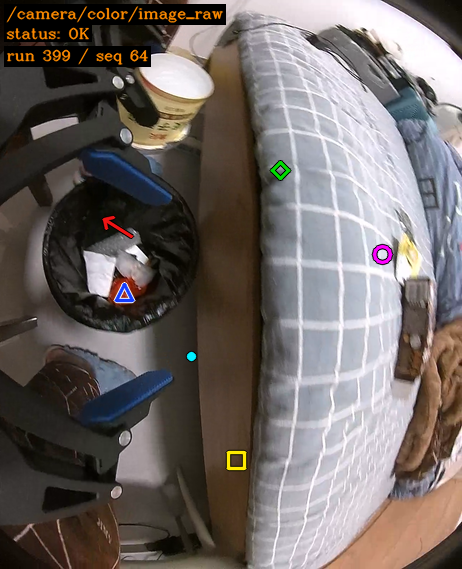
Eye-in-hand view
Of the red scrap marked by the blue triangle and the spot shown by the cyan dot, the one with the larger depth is the spot shown by the cyan dot.
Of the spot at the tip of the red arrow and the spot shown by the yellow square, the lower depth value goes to the spot shown by the yellow square.
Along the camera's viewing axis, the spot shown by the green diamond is 18.3 cm out.
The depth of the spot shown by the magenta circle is 21.1 cm.
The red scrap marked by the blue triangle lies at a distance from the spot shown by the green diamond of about 39.2 cm.
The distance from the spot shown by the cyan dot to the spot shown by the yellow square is 39.9 cm.
